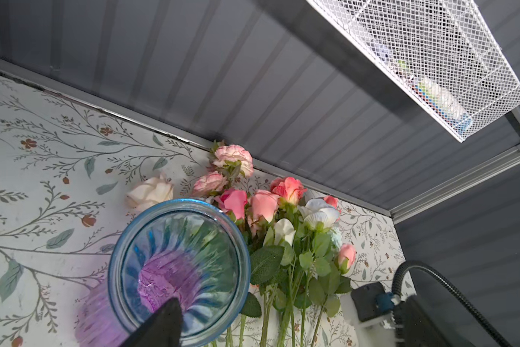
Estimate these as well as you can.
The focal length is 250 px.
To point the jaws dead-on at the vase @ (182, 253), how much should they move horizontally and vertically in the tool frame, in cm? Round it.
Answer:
10 centimetres to the left, 8 centimetres down
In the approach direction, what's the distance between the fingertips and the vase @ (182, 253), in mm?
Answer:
113 millimetres
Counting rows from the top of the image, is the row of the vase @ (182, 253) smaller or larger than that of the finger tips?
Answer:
smaller
